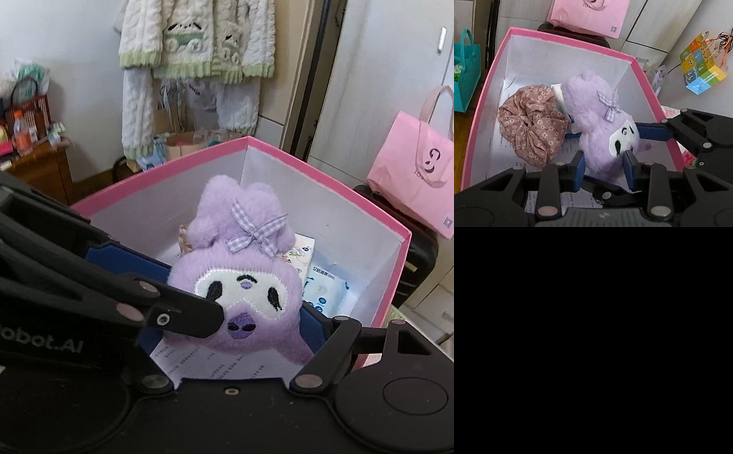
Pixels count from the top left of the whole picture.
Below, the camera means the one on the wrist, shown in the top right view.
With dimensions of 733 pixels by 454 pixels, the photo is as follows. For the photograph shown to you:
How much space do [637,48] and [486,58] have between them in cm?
90.9

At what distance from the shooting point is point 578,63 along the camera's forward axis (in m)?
0.29

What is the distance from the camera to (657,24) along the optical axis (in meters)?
0.98

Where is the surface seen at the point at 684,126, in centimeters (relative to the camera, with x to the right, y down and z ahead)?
(8.7, 1.2, 16.9)

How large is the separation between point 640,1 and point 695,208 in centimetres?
102.0

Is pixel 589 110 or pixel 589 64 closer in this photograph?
pixel 589 110

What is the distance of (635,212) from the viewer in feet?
0.19

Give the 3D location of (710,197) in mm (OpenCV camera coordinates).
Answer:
(45, 34, 60)

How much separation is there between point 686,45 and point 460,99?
48.80 inches

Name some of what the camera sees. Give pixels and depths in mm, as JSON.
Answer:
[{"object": "pink bag", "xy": [590, 2], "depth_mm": 708}, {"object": "purple plush", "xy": [600, 132], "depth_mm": 151}, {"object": "floral scrunchie", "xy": [532, 126], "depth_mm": 227}, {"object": "teal bag", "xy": [455, 79], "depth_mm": 637}, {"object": "pink box", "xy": [482, 116], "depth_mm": 151}]

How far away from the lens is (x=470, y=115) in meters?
0.92

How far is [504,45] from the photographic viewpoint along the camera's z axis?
0.21m

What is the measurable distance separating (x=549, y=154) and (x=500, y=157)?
6.4 cm

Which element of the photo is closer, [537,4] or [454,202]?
[454,202]

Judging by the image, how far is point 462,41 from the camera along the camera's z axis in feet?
1.94

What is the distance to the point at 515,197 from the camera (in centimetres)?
7.1

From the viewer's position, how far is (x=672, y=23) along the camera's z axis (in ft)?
3.24

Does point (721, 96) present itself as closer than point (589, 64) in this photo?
No
